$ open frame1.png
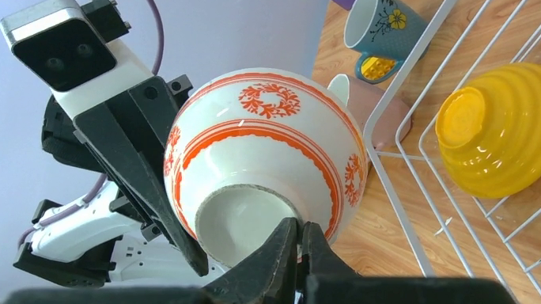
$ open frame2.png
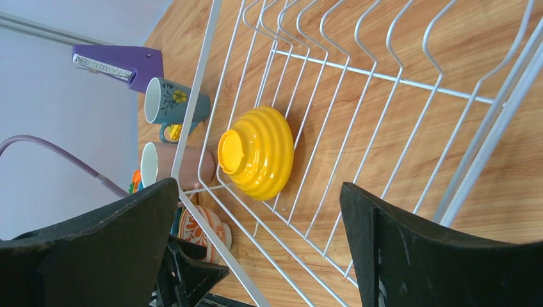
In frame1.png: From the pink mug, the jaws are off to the left as seen in the photo.
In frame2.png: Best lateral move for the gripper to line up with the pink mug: left.
